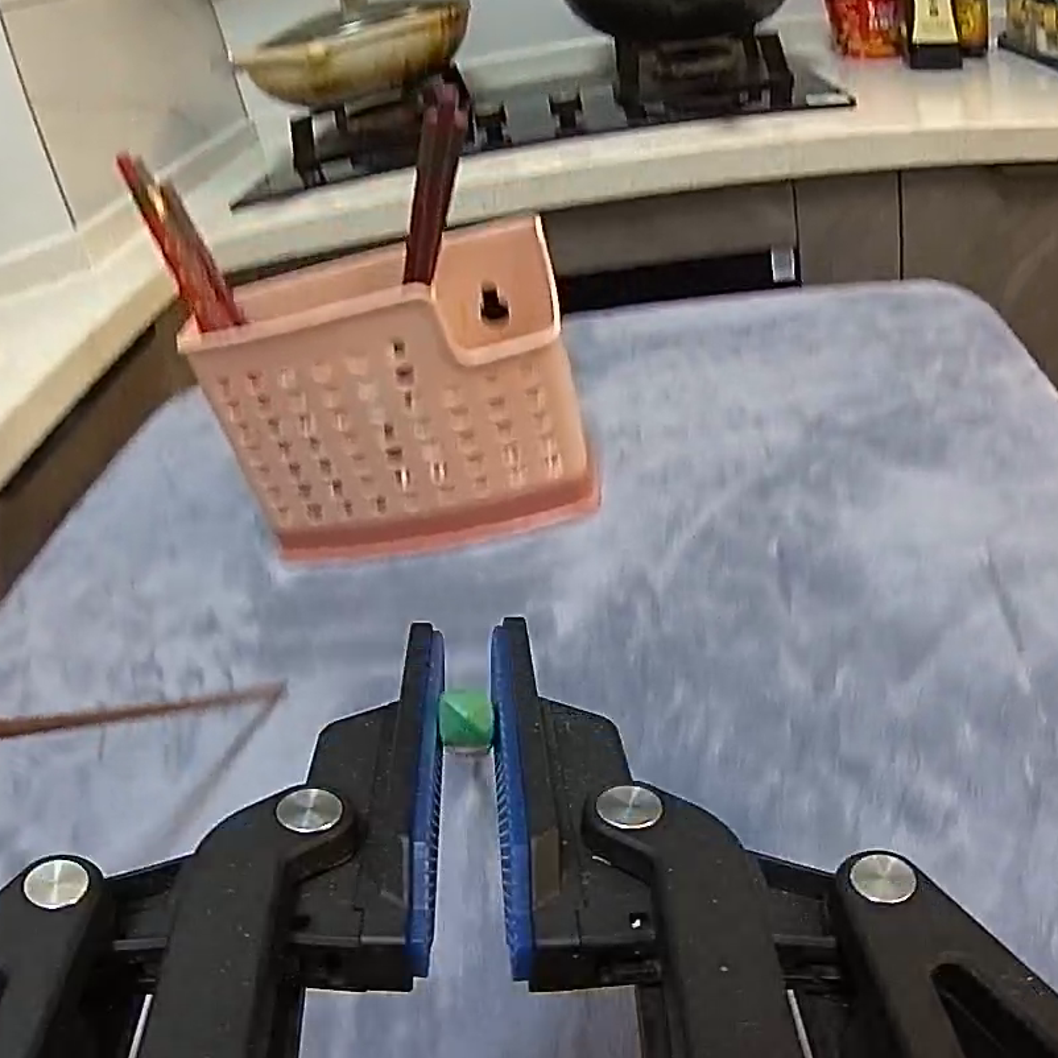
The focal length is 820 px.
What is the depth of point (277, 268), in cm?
89.7
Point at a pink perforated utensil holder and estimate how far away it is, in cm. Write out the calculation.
Pixel: (388, 416)
Opposite edges: (227, 439), (567, 363)
Apparent size = √((567 - 227)² + (439 - 363)²) = 348 px
True size ≈ 18.1 cm
Depth = focal length × true size / apparent size = 820 × 18.1 / 348 = 42.6 cm
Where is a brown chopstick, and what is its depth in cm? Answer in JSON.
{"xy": [271, 690], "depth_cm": 37.7}
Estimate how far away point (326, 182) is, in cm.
95.7
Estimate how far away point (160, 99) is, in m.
1.090
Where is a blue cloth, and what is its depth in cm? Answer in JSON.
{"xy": [864, 600], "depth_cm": 32.5}
